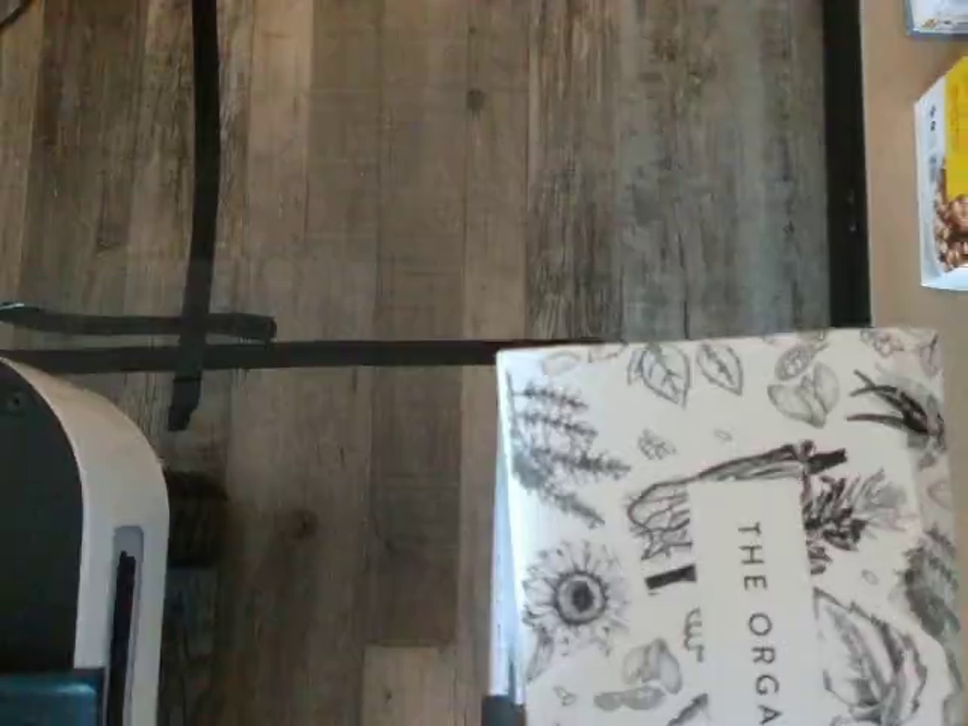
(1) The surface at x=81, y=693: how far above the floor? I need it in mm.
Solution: Around 351 millimetres
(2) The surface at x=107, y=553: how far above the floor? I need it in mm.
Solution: Around 303 millimetres
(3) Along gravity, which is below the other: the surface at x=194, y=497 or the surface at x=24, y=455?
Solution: The surface at x=194, y=497
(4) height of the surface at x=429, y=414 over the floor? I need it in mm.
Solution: Around 0 millimetres
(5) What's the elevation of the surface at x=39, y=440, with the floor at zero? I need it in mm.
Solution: Around 322 millimetres
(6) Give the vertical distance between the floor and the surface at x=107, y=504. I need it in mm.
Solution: Around 305 millimetres
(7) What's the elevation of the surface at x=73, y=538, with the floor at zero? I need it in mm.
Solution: Around 322 millimetres
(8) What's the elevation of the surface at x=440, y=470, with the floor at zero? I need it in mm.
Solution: Around 0 millimetres
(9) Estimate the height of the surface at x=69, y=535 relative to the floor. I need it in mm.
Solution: Around 322 millimetres
